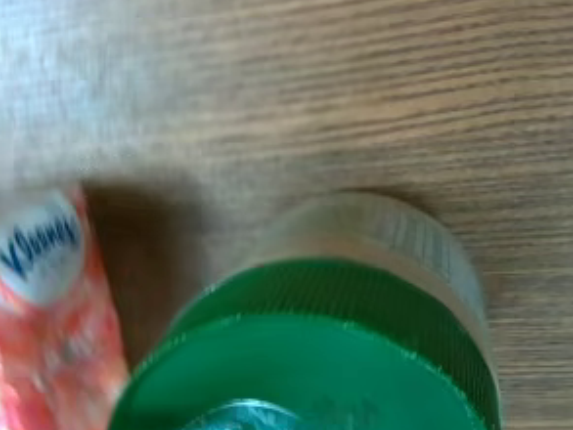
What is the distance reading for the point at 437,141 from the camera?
162mm

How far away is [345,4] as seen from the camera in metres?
0.16

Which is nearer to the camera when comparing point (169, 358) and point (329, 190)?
point (169, 358)

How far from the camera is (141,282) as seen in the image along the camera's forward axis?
0.629 feet

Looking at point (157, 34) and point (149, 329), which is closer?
point (157, 34)

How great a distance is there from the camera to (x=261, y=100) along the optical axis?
6.70 inches

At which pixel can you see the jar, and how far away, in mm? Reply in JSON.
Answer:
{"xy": [308, 421], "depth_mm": 93}

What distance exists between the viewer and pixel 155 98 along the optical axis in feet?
0.58

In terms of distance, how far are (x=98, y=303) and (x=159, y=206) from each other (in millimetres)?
31

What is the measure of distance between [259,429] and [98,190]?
0.364ft

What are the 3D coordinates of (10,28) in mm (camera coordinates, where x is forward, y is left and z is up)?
(181, 71, 49)

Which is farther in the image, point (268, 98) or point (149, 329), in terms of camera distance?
point (149, 329)

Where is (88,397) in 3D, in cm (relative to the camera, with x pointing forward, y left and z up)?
(17.7, 5.2, -4.9)

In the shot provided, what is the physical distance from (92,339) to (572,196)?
0.13 metres

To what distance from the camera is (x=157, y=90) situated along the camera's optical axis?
17.6 cm

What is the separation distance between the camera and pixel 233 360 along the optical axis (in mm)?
94

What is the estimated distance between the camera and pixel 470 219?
6.50 inches

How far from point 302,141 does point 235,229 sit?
1.24 inches
